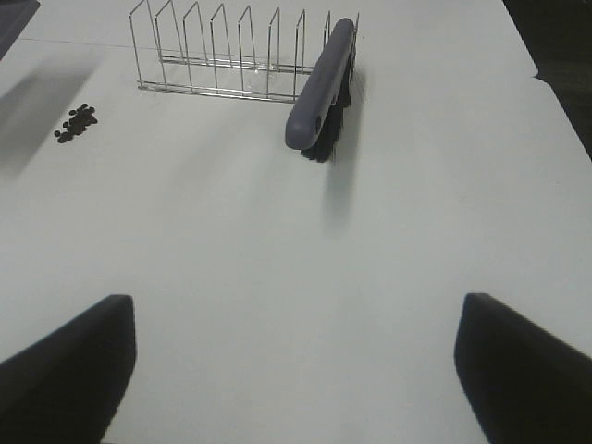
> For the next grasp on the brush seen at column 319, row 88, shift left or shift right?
right
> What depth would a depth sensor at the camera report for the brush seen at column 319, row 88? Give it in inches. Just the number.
17.2
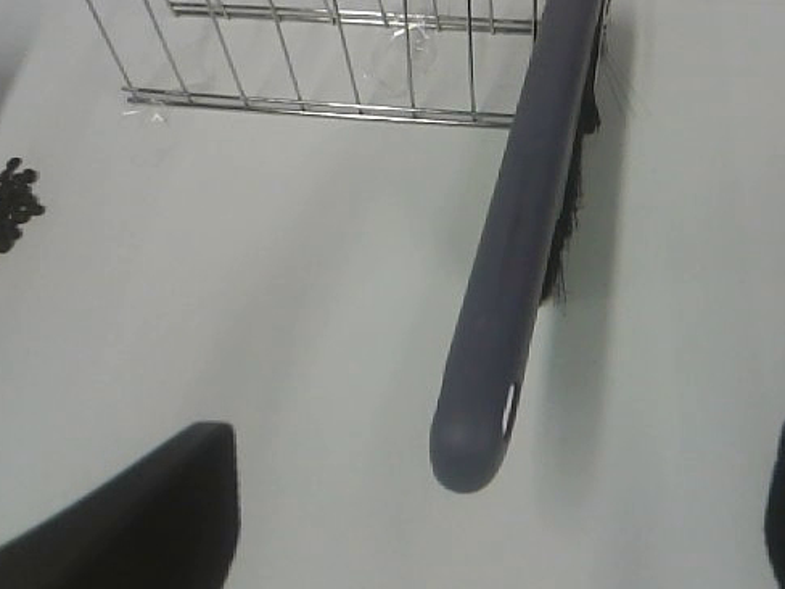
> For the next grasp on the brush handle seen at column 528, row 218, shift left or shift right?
right
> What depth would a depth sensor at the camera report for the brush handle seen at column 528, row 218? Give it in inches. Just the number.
12.9
